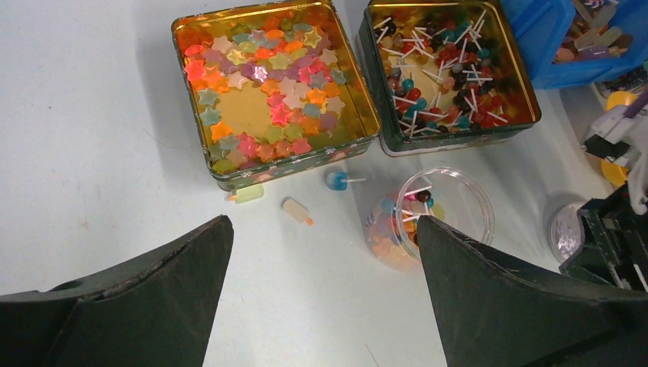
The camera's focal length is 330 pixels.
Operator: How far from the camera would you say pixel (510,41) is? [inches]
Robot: It's roughly 15.2 inches from the lens.
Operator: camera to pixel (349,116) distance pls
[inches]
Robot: Around 14.6 inches.
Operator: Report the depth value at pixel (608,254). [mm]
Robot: Its depth is about 256 millimeters.
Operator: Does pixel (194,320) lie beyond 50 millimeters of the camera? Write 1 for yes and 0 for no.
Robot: 1
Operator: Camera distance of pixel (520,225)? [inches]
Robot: Somewhere near 14.9 inches.
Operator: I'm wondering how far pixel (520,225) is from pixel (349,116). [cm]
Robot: 23.4 centimeters or so.
